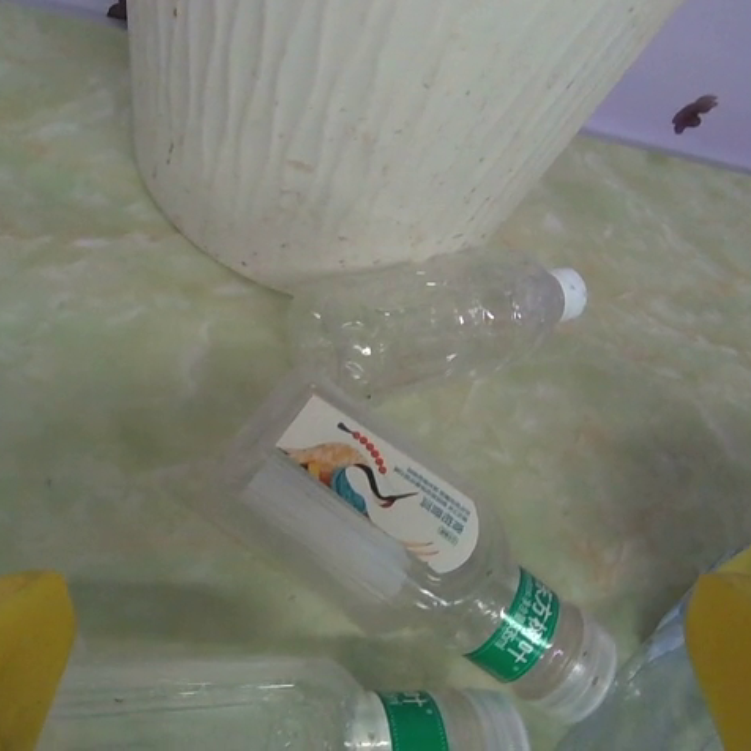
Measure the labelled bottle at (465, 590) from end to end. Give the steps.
Physical size ≈ 16.0 cm
Opposite edges: (242, 432), (606, 690)
Size in the image = sqrt((606 - 242)^2 + (690 - 432)^2) = 446 px
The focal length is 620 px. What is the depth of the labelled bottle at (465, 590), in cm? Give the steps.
Depth = focal length * physical size / size in the image = 620 * 16.0 / 446 = 22.2 cm
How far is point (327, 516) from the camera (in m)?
0.20
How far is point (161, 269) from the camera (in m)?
0.31
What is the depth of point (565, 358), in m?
0.37
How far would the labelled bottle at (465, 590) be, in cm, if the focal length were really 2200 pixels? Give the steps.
Depth = focal length * physical size / size in the image = 2200 * 16.0 / 446 = 78.9 cm
